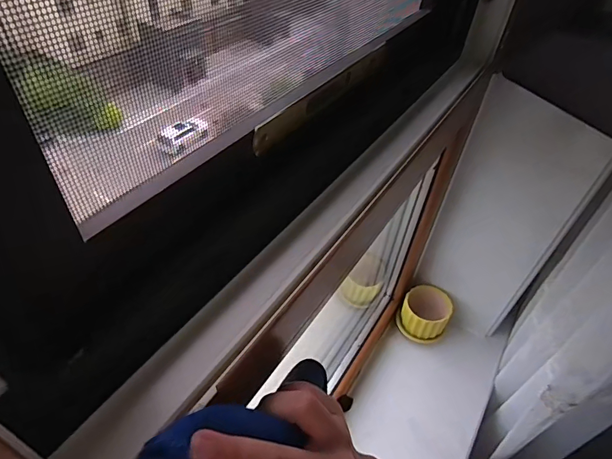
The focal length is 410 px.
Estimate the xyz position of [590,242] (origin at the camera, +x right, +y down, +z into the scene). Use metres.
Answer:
(0.362, 0.016, 0.518)

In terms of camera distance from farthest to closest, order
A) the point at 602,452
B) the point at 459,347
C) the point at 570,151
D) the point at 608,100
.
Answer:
1. the point at 602,452
2. the point at 459,347
3. the point at 570,151
4. the point at 608,100

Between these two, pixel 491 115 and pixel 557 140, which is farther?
pixel 491 115

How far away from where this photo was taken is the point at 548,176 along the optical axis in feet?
1.900

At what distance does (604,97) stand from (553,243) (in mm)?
310

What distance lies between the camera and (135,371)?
0.192 metres

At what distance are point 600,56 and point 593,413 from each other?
0.553m

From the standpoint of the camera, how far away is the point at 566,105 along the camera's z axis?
41.2cm

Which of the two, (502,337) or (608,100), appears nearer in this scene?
(608,100)

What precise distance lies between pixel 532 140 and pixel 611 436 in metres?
1.359

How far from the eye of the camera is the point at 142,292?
0.649 ft

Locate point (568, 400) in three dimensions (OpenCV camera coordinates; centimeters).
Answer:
(34.4, 22.4, 53.4)

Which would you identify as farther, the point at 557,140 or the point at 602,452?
the point at 602,452

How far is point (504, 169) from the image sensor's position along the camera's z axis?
0.639m

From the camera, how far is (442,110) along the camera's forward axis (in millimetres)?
390

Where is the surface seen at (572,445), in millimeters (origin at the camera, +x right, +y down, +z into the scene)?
(454, 368, 694)

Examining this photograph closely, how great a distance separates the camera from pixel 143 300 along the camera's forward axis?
7.77 inches

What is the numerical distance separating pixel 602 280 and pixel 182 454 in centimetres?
56.5

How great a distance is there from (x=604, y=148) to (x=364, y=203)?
36.0 cm

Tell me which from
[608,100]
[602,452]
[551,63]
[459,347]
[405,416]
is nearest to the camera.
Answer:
[608,100]

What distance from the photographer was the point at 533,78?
43.4cm

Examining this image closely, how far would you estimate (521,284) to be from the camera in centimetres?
70.4

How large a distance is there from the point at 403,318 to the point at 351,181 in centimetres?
52.2
